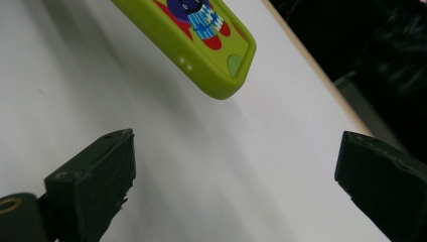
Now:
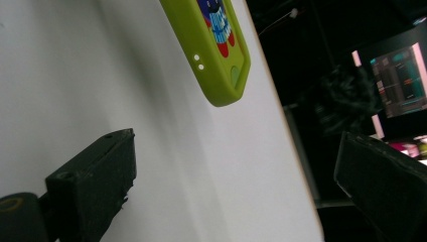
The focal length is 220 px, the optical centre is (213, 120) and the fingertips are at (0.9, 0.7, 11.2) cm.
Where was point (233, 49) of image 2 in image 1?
[228, 39]
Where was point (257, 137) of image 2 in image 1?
[302, 119]
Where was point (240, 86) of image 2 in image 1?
[241, 72]
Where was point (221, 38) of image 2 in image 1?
[208, 33]
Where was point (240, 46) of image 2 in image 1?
[240, 33]
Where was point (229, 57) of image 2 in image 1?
[222, 48]
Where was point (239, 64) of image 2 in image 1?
[240, 50]
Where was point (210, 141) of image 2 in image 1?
[245, 135]
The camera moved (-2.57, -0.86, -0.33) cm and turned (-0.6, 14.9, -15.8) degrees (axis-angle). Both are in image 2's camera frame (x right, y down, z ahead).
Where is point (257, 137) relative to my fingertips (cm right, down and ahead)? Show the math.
Same point in image 1: (302, 119)
Lens distortion: small
Corrected for the turn = (302, 119) rotated by (0.6, -14.9, 15.8) degrees = (239, 132)
Parallax in x = 239 − 257 = -18 px
Pixels from centre = 239 − 213 = 26 px
Depth = (focal length × move right − pixels from centre × move ahead) / parallax = (220 × (-2.57) − 26 × (-0.33)) / (-18) = (-565.4 − (-8.58)) / (-18) = -556.82 / (-18) = 30.9 cm
Right of the camera = (x − centre x) × depth / focal length = (257 − 213) × 30.9 / 220 = 6.2 cm
Down from the camera = (y − centre y) × depth / focal length = (137 − 120) × 30.9 / 220 = 2.4 cm
Offset = (right, down, depth) − fingertips = (6.2, 2.4, 30.9) − (0.9, 0.7, 11.2) = (5.3, 1.7, 19.7) cm
Would closing now pinch that exact spot? no
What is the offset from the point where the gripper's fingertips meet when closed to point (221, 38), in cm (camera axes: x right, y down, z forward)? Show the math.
Same point in image 1: (208, 33)
Lens distortion: small
Corrected for the turn = (208, 33) rotated by (0.6, -14.9, 15.8) degrees = (175, 22)
Parallax in x = 175 − 221 = -46 px
Pixels from centre = 175 − 213 = -38 px
Depth = (focal length × move right − pixels from centre × move ahead) / parallax = (220 × (-2.57) − (-38) × (-0.33)) / (-46) = (-565.4 − 12.54) / (-46) = -577.94 / (-46) = 12.6 cm
Right of the camera = (x − centre x) × depth / focal length = (221 − 213) × 12.6 / 220 = 0.5 cm
Down from the camera = (y − centre y) × depth / focal length = (38 − 120) × 12.6 / 220 = -4.7 cm
Offset = (right, down, depth) − fingertips = (0.5, -4.7, 12.6) − (0.9, 0.7, 11.2) = (-0.4, -5.4, 1.4) cm
Would closing now pinch that exact spot? no
